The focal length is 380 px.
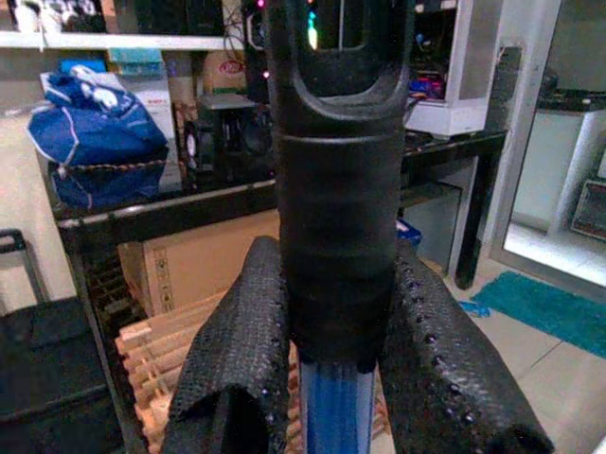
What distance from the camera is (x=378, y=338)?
0.085 m

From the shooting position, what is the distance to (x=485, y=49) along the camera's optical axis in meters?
1.138

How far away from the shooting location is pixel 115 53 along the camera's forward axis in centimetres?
109.6

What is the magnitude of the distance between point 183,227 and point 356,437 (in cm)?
73.8

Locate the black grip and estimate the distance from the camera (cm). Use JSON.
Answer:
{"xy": [337, 189], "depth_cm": 6.7}

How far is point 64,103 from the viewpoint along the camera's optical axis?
1.007 metres

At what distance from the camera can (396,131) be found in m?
0.070

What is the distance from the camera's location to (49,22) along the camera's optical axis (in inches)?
43.80

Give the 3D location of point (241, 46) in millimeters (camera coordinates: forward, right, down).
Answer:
(1310, -208, -595)

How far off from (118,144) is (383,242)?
1.056 metres

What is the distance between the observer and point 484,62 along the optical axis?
1151 mm

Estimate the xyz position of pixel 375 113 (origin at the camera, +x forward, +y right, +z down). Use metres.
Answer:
(0.064, 0.012, -0.018)

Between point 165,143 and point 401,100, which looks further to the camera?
point 165,143

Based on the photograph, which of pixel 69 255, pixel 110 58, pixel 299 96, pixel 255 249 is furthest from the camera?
pixel 110 58

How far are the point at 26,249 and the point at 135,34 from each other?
0.786 m

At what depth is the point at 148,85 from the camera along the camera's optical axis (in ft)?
4.069

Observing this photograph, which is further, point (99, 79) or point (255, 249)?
point (99, 79)

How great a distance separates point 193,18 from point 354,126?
1402 millimetres
